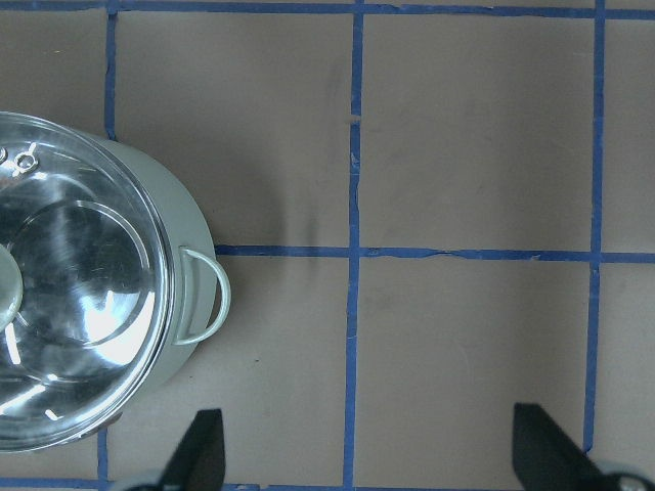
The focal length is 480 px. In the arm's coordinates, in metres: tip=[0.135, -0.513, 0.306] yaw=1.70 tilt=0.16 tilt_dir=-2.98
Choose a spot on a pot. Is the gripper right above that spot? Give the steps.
Pot: at (110, 270)
Going straight down, the gripper lands at: (345, 318)
Gap right in the picture ~ -0.211 m
Gap up in the picture ~ 0.053 m
Picture right, in the arm's axes = (cos(yaw), sin(yaw)) = (cos(1.70), sin(1.70)) = (-0.129, 0.992)
Picture up, in the arm's axes = (-sin(yaw), cos(yaw)) = (-0.992, -0.129)
Move = gap right * picture right + gap up * picture up = -0.211 * (-0.129, 0.992) + 0.053 * (-0.992, -0.129) = (-0.025, -0.216) m
Goal = tip + move = (0.135, -0.513) + (-0.025, -0.216) = (0.110, -0.729) m
Distance to move = sqrt((-0.025)**2 + (-0.216)**2) = 0.217 m
Lined up (within 0.02 m)? 0.217 >= 0.02, so no
